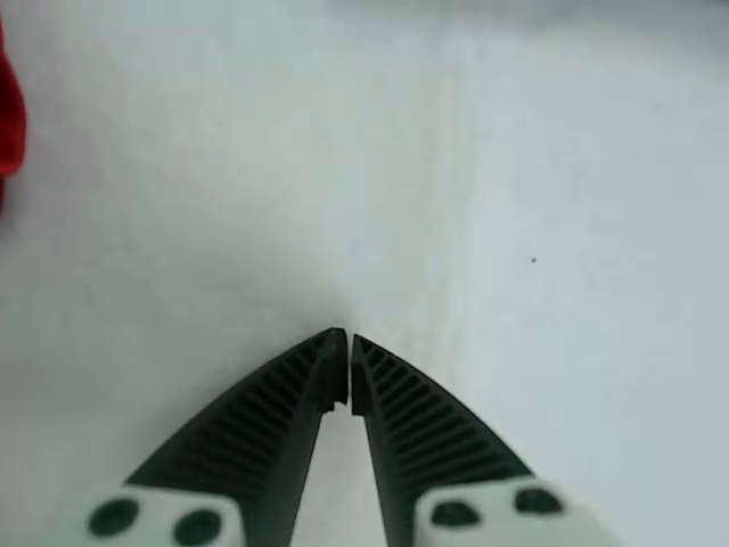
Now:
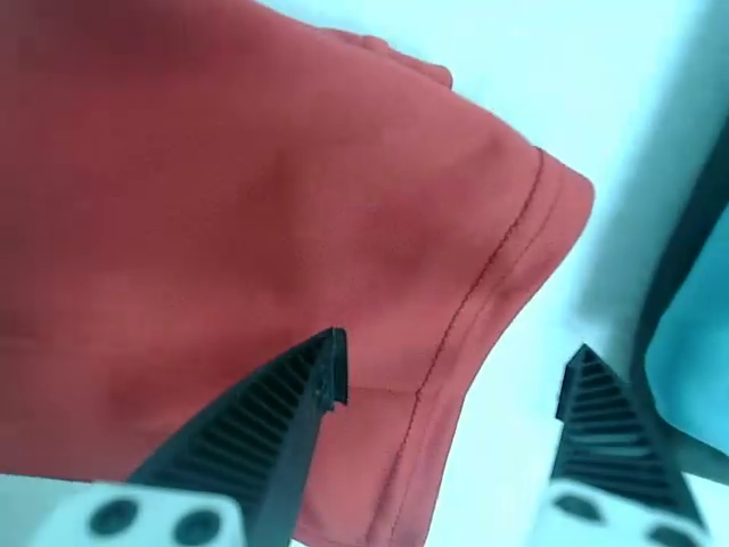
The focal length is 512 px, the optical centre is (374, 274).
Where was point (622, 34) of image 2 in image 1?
out of view
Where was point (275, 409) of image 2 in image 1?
on the gripper
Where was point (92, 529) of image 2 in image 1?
on the gripper
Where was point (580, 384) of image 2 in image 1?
on the gripper
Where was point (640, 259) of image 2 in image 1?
out of view
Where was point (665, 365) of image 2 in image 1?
out of view
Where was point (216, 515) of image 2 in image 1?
on the gripper
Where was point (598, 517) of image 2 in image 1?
on the gripper
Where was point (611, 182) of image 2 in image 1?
out of view
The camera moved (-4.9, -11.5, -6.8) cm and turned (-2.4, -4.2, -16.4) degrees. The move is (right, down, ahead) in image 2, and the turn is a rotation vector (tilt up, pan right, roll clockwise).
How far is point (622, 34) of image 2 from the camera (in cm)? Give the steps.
Same point in image 1: out of view, so can't triangulate
Depth ≈ 15.0 cm
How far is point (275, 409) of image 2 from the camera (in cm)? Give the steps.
Same point in image 1: it moves with the camera, so can't triangulate
Depth ≈ 10.1 cm
